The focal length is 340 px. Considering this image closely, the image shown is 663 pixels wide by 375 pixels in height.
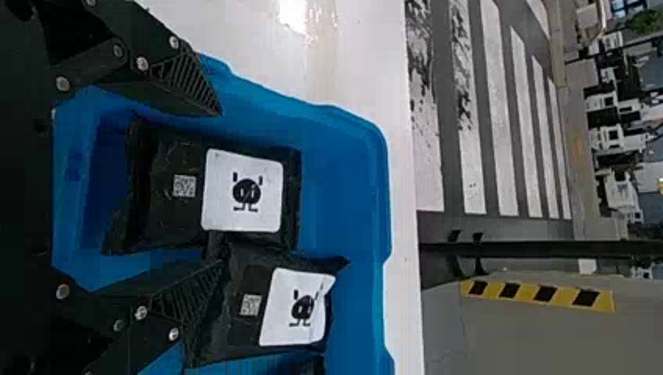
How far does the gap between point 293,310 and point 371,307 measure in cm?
7.2

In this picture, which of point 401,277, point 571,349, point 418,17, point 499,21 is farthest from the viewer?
point 499,21

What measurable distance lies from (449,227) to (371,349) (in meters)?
2.045

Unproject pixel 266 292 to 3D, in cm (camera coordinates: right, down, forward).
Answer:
(-5.0, 7.7, 24.3)

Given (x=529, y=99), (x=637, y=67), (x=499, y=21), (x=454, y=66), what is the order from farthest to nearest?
(x=637, y=67), (x=529, y=99), (x=499, y=21), (x=454, y=66)

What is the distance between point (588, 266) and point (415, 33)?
478.9cm

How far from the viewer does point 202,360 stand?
0.216m

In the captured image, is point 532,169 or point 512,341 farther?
point 532,169

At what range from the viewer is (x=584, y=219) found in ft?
18.128

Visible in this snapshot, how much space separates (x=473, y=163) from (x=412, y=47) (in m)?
1.031

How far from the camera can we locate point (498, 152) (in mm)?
3078

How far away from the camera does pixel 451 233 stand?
220.2 cm

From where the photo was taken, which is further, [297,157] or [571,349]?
[571,349]

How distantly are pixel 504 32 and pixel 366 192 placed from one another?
13.971ft

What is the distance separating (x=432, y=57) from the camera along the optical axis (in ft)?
7.591

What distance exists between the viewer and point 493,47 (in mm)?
3379

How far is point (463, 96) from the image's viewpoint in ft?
8.683

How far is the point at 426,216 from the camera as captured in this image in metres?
1.988

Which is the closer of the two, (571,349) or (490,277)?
(571,349)

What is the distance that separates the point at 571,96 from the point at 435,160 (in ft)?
16.251

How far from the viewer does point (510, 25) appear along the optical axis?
3960 mm

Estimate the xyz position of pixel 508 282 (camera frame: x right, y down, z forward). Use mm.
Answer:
(1045, 581, 2042)

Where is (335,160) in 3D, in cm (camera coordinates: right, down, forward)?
(-0.1, -2.5, 32.0)
